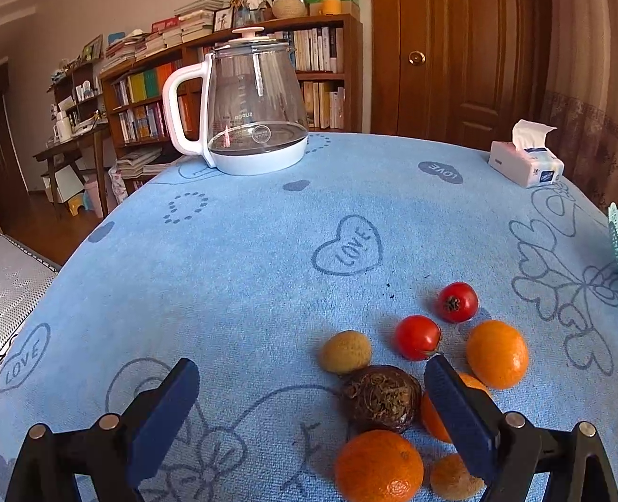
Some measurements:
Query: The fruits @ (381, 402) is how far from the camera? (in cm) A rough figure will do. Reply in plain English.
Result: The camera sees the fruits @ (381, 402) at a depth of 12 centimeters.
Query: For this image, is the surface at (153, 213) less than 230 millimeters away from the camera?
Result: Nope
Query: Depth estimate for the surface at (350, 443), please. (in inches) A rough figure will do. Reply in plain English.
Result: From where the picture was taken, the surface at (350, 443) is about 4 inches away.
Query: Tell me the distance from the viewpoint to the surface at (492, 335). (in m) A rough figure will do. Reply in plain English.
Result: The camera is separated from the surface at (492, 335) by 0.14 meters.
